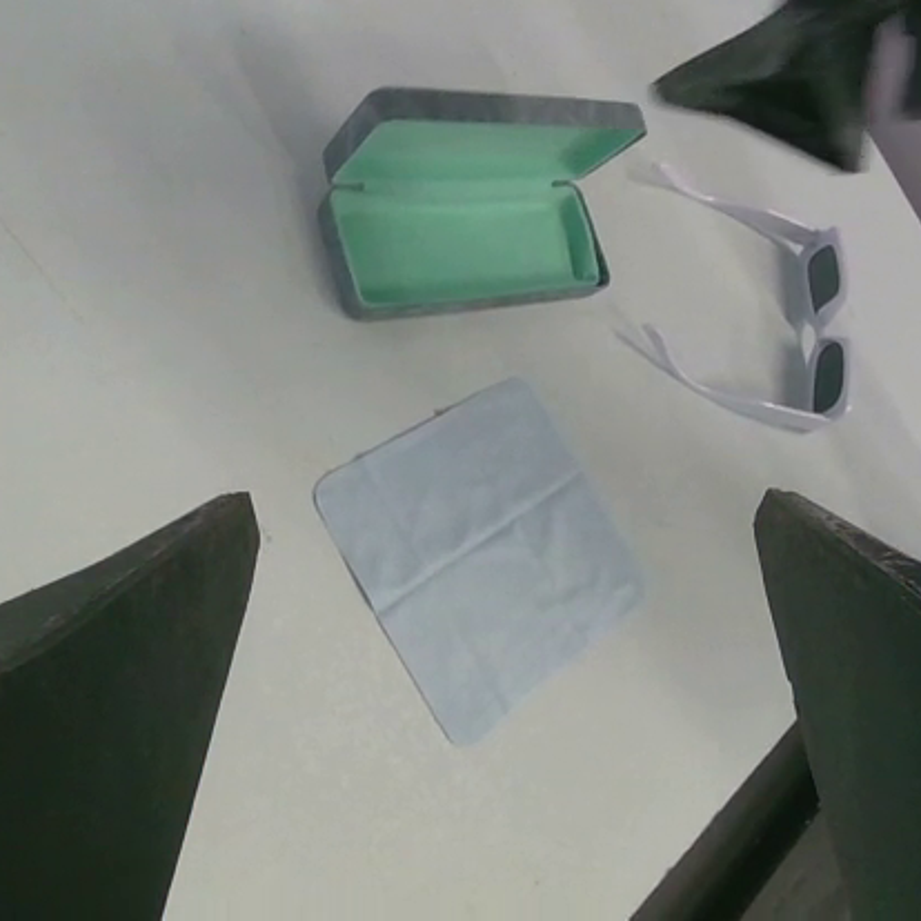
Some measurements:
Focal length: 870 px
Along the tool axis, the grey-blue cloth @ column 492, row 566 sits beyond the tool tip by 120 millimetres.
